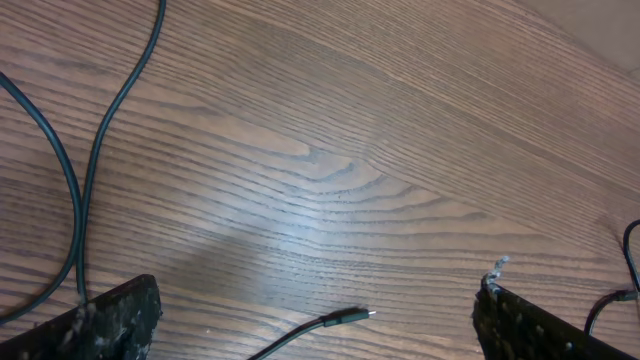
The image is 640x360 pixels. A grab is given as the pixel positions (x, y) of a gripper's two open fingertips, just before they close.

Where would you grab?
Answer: [[333, 300], [337, 338]]

